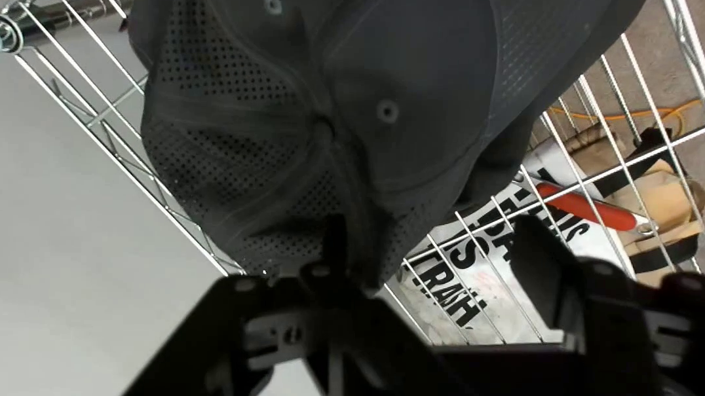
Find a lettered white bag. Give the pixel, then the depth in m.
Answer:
[487, 292], 0.708 m

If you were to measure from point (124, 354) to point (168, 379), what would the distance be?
62.6cm

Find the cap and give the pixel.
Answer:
(409, 69)

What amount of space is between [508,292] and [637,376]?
0.65 m

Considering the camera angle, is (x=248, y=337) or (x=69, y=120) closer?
(x=248, y=337)

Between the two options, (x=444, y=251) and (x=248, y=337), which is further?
(x=444, y=251)

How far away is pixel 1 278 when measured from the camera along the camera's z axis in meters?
0.57

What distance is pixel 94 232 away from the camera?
0.69 metres

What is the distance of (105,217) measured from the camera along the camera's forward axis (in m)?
0.71

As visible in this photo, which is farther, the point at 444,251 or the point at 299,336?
the point at 444,251

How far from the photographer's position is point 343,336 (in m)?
0.09

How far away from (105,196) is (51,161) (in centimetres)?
8.7

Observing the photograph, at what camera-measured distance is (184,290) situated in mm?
748

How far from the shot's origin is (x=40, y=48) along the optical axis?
0.41m

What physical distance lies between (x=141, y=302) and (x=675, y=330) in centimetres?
69.1

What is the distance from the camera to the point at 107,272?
0.67 metres

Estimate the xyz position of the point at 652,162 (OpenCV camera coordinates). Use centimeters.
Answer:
(39.3, -4.6, 63.5)

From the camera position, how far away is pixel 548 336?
730 millimetres

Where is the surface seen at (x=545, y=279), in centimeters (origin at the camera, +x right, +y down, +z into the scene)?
(5.6, 2.4, 14.0)
